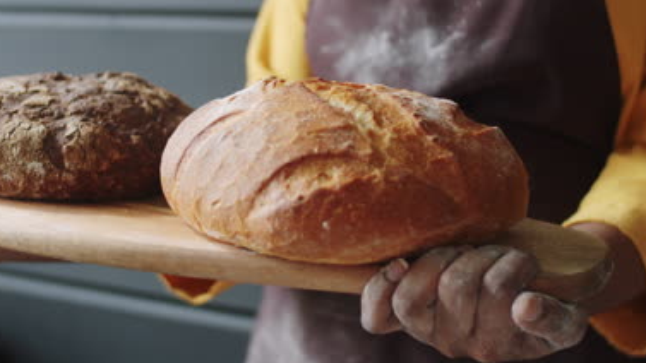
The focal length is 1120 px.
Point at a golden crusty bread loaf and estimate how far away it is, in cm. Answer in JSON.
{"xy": [340, 172], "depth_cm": 66.5}
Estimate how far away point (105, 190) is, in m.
0.808
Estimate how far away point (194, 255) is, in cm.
68.5
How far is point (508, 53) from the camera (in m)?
0.852
